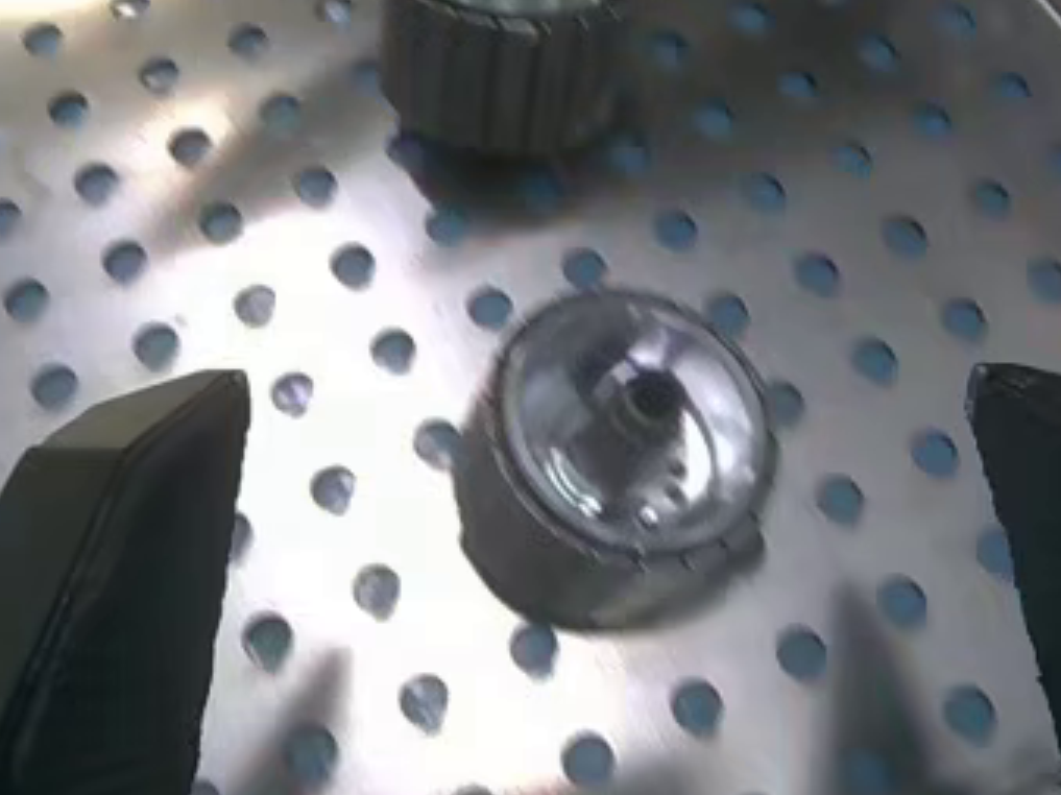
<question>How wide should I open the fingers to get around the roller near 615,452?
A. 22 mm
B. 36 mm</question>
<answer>B.</answer>
